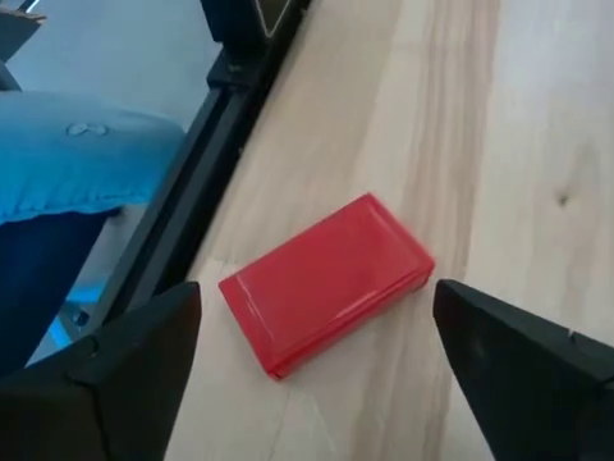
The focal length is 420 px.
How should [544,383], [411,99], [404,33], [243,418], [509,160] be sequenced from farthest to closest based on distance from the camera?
[404,33]
[411,99]
[509,160]
[243,418]
[544,383]

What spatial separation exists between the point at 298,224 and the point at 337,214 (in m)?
0.021

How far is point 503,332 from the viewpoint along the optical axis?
81 mm

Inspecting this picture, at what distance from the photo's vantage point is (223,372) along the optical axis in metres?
0.138

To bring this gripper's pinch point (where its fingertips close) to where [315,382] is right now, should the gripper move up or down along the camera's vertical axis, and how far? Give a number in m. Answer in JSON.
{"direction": "down", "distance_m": 0.030}

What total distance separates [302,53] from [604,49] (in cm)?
13.7

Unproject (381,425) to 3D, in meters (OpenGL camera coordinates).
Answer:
(0.022, -0.059, -0.126)

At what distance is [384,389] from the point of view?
131 millimetres

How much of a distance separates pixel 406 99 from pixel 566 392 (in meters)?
0.148

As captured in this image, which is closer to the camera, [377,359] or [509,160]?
[377,359]

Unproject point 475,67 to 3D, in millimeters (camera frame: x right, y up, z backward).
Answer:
(77, 75, -194)

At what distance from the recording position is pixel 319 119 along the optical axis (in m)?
0.188

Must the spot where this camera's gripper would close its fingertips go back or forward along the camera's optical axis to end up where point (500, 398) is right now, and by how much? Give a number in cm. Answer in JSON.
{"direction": "back", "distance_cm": 2.7}

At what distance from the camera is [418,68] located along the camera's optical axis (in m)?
0.197

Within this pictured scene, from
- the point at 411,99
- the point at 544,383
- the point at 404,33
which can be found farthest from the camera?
the point at 404,33

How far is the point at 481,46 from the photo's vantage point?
0.200 metres

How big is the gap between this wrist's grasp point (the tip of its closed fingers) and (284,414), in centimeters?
4.6

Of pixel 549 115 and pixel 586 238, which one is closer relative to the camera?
pixel 586 238

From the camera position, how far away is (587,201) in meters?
0.156

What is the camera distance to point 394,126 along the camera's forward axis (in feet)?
0.597

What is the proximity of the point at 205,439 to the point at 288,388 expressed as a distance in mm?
30

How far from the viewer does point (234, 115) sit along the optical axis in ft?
0.611

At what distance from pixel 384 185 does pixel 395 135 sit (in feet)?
0.086

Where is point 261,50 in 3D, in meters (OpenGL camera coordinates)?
(-0.022, 0.085, -0.196)

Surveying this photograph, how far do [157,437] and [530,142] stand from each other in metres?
0.168

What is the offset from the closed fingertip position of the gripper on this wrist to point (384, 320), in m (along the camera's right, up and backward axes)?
(0.022, -0.012, -0.032)

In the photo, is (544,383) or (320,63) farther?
(320,63)
